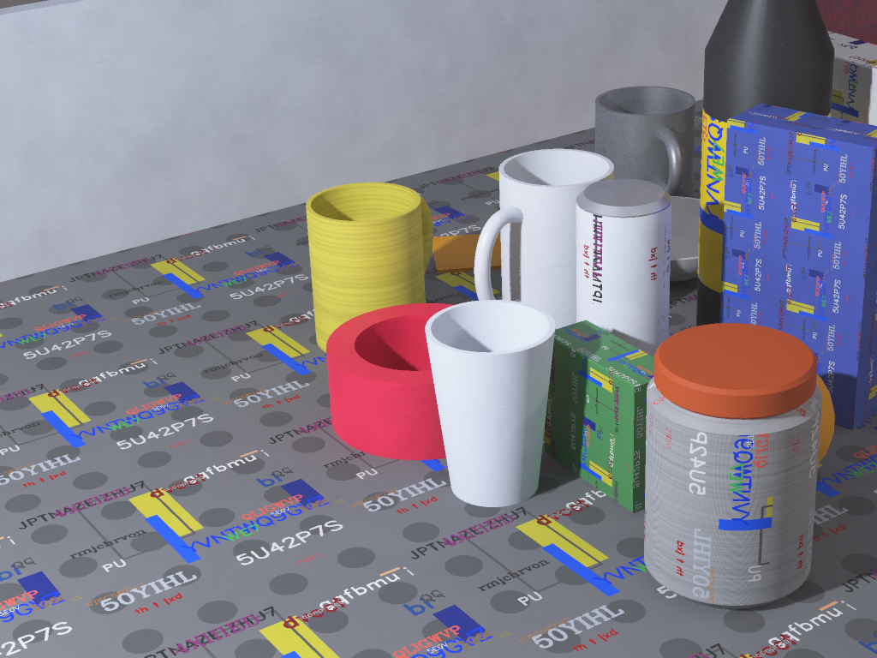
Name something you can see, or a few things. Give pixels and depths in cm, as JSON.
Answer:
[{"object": "mug", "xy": [648, 135], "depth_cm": 121.5}, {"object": "cup", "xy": [492, 396], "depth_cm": 82.0}]

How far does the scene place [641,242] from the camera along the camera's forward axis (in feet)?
2.901

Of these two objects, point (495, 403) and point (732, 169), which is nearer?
point (495, 403)

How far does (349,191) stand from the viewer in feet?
3.435

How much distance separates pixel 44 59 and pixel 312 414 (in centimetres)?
43.9

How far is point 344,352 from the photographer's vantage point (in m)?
0.925

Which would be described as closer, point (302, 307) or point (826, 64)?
point (826, 64)

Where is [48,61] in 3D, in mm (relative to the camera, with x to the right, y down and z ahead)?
(-300, -206, 1237)

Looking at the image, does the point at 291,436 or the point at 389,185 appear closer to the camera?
the point at 291,436

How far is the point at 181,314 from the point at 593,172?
29.6 centimetres

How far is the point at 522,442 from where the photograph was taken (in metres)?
0.840

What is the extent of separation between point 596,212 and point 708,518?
0.211 m

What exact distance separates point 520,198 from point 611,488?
0.712 feet

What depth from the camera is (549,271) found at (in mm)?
1001

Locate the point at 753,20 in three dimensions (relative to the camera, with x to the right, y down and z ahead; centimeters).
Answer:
(18.2, -17.8, 92.9)

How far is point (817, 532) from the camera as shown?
82.2cm

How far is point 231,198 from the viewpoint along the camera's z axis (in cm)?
136.9

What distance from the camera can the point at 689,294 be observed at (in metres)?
1.097
